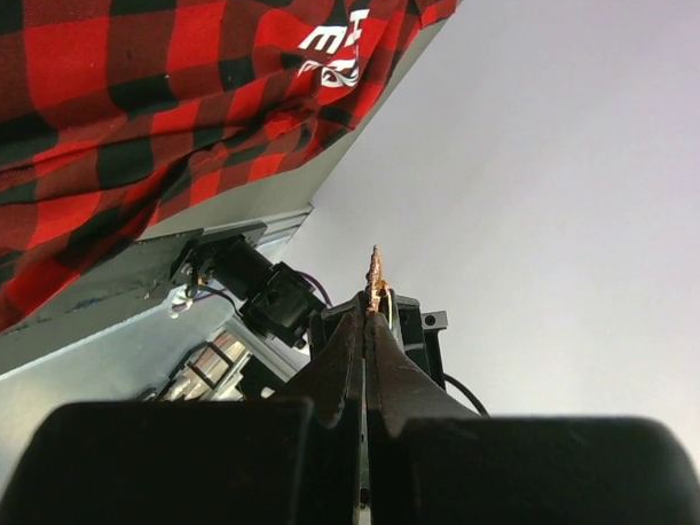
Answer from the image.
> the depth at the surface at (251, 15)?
Around 0.293m.
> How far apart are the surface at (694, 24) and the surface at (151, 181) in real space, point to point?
Around 0.797m.
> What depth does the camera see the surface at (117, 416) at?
Around 0.034m.
